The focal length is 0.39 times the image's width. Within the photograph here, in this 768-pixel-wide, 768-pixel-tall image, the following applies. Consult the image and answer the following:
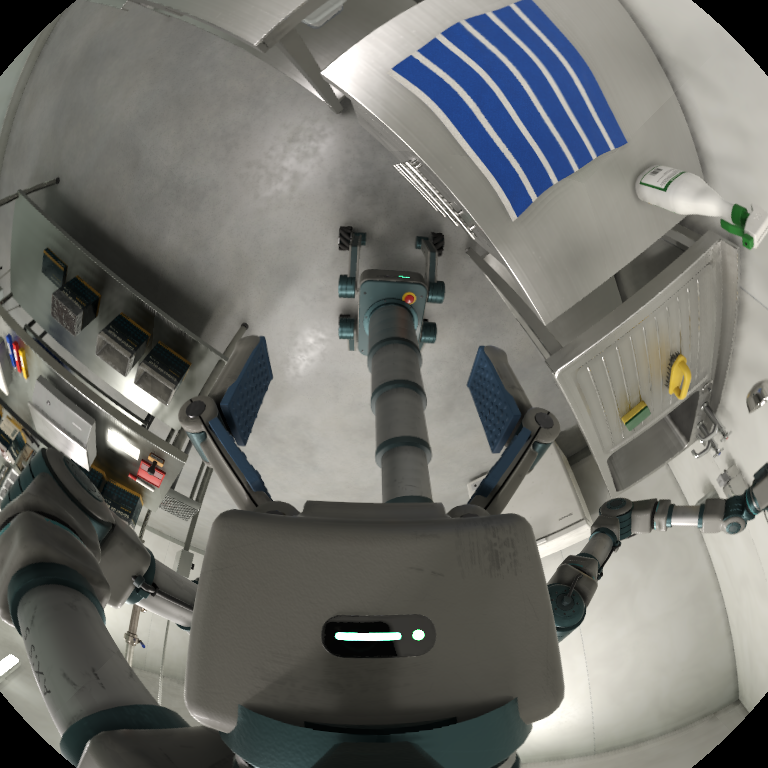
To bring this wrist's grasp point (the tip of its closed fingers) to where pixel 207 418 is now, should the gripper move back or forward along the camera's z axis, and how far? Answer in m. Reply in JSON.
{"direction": "back", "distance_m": 0.051}

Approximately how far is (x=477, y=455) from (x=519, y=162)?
2.28 m

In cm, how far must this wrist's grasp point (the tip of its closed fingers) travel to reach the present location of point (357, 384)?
164.9

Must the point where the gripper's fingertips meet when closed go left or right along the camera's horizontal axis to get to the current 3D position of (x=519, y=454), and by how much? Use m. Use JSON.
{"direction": "right", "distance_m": 0.048}

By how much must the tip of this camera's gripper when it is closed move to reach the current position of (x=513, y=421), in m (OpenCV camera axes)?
(0.053, 0.025, -0.035)

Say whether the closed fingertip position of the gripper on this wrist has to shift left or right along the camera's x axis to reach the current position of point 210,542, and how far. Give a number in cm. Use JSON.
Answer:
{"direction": "left", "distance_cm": 2.9}

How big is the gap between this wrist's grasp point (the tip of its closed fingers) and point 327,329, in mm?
1440

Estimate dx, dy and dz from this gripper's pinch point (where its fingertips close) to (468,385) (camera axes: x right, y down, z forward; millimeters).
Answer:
(47, 12, 7)

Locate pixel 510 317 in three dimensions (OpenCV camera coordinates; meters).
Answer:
(0.689, -0.362, 1.488)

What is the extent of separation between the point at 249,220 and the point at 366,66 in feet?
3.58

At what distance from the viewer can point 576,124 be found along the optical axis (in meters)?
0.27

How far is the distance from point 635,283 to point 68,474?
1.72m

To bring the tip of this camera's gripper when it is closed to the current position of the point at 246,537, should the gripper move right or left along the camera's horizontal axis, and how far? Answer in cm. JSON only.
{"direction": "left", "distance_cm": 2.1}

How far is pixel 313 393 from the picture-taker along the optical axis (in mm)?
1817

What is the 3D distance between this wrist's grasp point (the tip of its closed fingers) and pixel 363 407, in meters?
1.79

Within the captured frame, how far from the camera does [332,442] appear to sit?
2.15m

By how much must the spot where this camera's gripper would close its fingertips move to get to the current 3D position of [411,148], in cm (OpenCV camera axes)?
(4.5, -32.5, 19.3)

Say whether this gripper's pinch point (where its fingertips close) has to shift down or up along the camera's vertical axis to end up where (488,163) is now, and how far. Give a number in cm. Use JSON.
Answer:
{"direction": "up", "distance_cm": 31.8}

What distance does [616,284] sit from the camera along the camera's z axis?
3.660ft

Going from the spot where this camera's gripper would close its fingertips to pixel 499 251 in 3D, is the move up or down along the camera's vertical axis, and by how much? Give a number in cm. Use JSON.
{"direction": "up", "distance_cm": 21.0}
